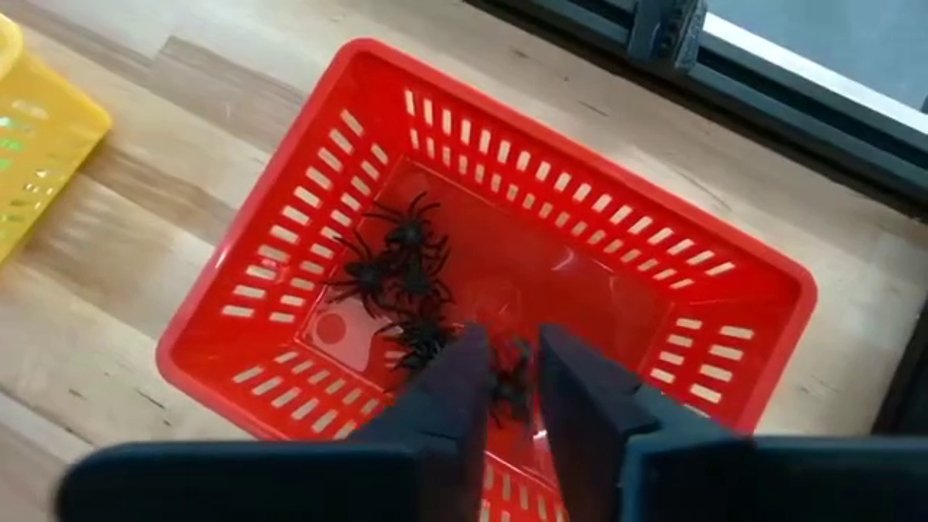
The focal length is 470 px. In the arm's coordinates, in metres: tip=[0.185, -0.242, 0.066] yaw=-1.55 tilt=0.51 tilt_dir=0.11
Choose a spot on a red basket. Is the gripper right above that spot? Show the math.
Red basket: pixel (363, 118)
Spot straight below the gripper: (510, 338)
Error right in the image ≈ -0.050 m
Error up in the image ≈ 0.073 m
Image right, in the arm's axes = (cos(yaw), sin(yaw)) = (cos(-1.55), sin(-1.55)) = (0.021, -1.000)
Image up, in the arm's axes = (-sin(yaw), cos(yaw)) = (1.000, 0.021)
Move = error right · image right + error up · image up = -0.050 · (0.021, -1.000) + 0.073 · (1.000, 0.021) = (0.072, 0.052) m
Target = tip + move = (0.185, -0.242) + (0.072, 0.052) = (0.257, -0.190) m
Length of the move = √(0.072² + 0.052²) = 0.089 m
Lined up (within 0.02 m)? 0.089 ≥ 0.02, so no
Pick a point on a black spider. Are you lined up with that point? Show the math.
Black spider: pixel (511, 390)
Spot straight below the gripper: (510, 338)
Error right in the image ≈ 0.000 m
Error up in the image ≈ -0.019 m
Image right, in the arm's axes = (cos(yaw), sin(yaw)) = (cos(-1.55), sin(-1.55)) = (0.021, -1.000)
Image up, in the arm's axes = (-sin(yaw), cos(yaw)) = (1.000, 0.021)
Move = error right · image right + error up · image up = 0.000 · (0.021, -1.000) + (-0.019) · (1.000, 0.021) = (-0.019, 0.000) m
Target = tip + move = (0.185, -0.242) + (-0.019, 0.000) = (0.166, -0.242) m
Length of the move = √((-0.019)² + 0.000²) = 0.019 m
Lined up (within 0.02 m)? 0.019 < 0.02, so yes
